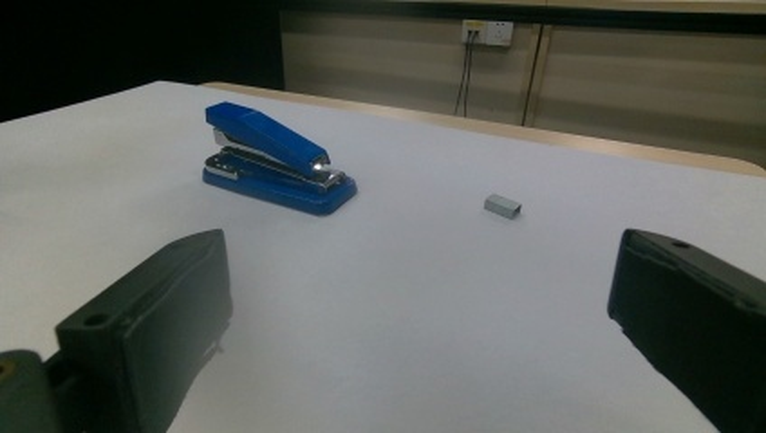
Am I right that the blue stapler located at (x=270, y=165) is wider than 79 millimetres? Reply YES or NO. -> NO
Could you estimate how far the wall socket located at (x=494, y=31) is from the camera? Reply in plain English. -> From the lens, the wall socket located at (x=494, y=31) is about 1344 millimetres away.
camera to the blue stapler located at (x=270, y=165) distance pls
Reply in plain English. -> From the viewpoint of this photo, the blue stapler located at (x=270, y=165) is 311 millimetres away.
